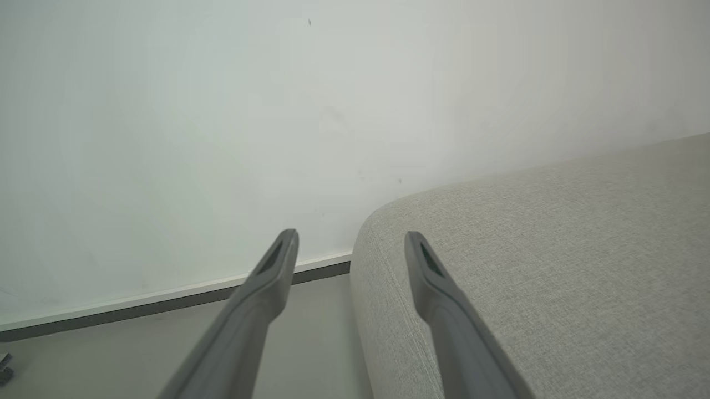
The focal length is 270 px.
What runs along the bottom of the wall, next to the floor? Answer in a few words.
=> A dark strip
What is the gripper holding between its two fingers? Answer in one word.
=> Nothing
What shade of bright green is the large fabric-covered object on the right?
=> It's not green; it's grey-beige.
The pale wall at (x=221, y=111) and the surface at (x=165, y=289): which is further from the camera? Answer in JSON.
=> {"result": "surface at (x=165, y=289)"}
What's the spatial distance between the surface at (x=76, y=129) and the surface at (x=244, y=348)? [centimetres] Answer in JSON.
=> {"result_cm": 67.6}
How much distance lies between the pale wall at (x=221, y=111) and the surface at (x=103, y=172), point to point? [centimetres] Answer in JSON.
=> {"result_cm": 27.5}
